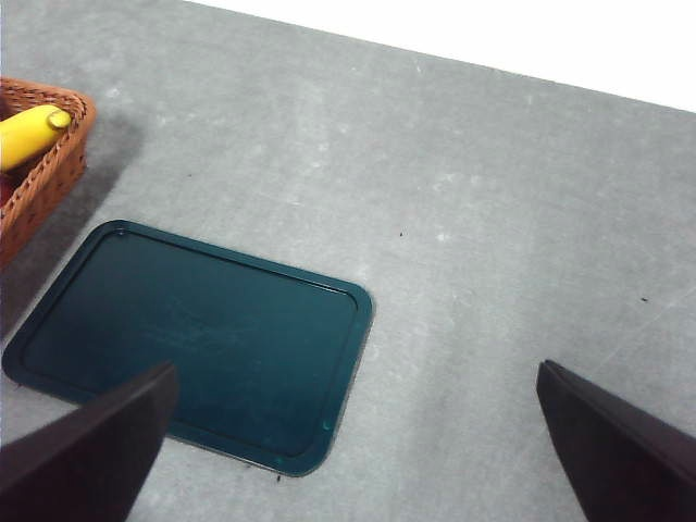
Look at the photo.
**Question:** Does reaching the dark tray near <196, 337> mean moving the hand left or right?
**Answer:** left

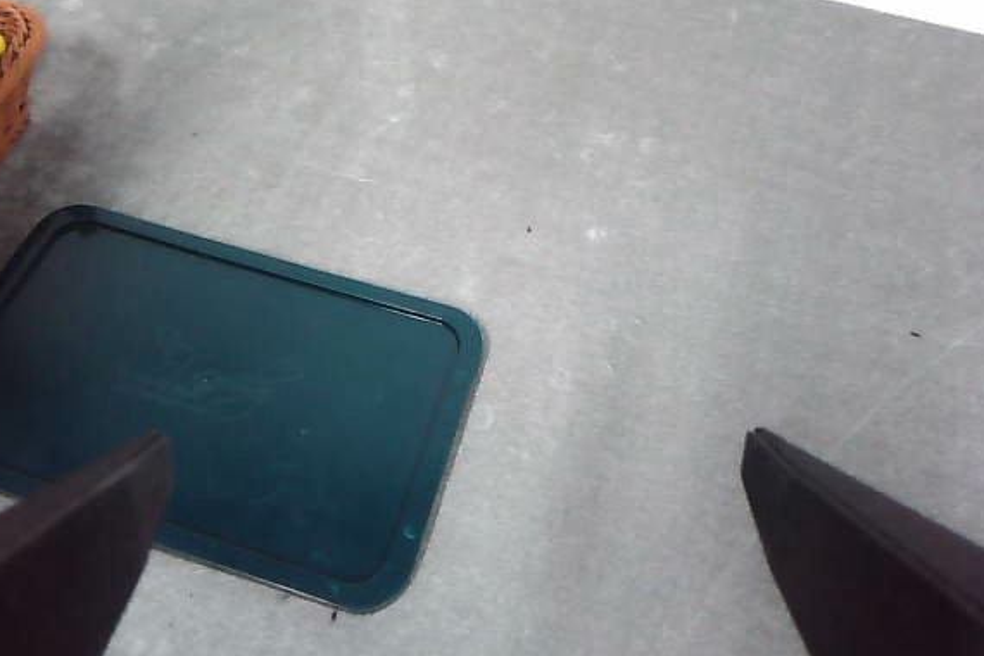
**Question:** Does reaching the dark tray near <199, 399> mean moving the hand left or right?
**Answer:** left

